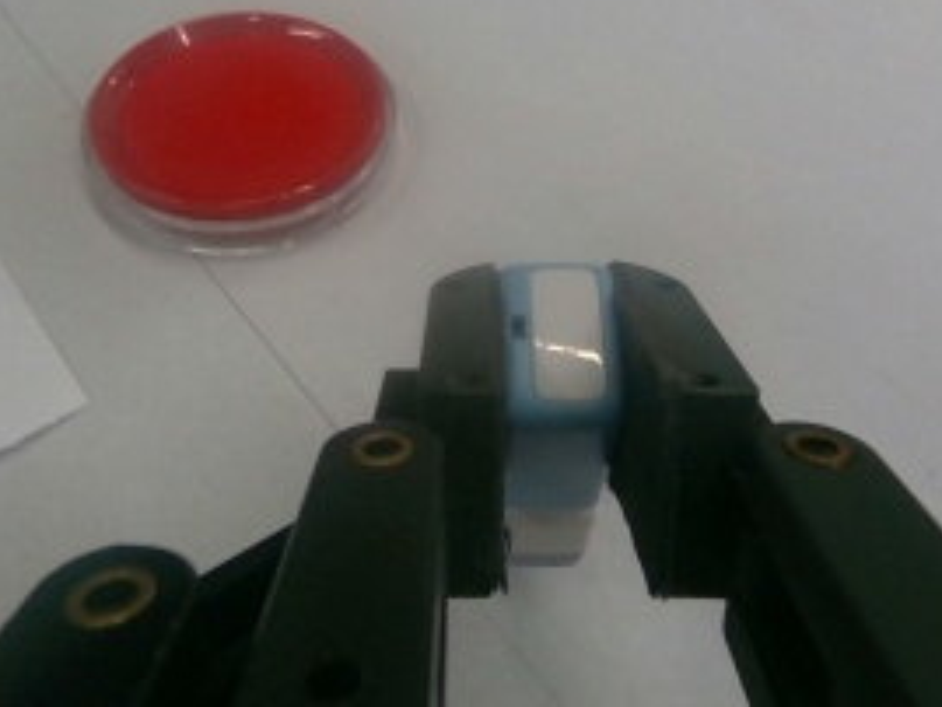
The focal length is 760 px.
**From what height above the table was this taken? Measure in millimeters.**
Approximately 155 mm.

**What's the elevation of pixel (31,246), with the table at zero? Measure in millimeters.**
Approximately 0 mm.

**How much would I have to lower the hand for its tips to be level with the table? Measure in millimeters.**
Approximately 60 mm.

